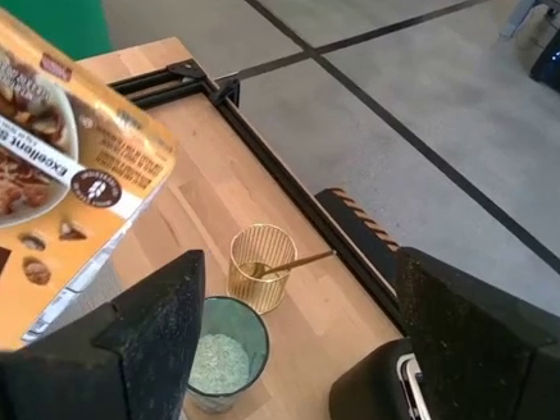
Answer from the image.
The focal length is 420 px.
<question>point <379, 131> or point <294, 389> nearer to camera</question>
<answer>That's point <294, 389>.</answer>
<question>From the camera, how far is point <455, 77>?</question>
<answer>That's 2.56 metres.</answer>
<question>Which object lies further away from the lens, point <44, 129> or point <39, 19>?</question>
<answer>Point <39, 19> is more distant.</answer>
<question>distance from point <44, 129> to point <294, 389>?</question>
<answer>Straight line: 0.41 metres.</answer>
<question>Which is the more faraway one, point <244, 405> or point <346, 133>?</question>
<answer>Point <346, 133> is the farther one.</answer>
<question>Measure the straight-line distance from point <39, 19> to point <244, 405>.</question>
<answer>It comes to 1.69 metres.</answer>
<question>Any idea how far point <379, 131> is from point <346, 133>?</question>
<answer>0.19 metres</answer>
